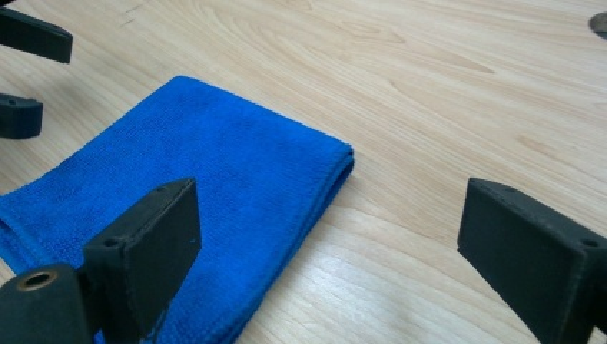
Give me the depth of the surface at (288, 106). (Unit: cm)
22.5 cm
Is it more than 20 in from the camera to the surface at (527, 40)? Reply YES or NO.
NO
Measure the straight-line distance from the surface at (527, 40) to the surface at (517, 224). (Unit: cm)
24.3 cm
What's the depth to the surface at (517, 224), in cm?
7.4 cm
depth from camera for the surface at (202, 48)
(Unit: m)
0.277 m
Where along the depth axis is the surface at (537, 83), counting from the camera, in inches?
8.6 in
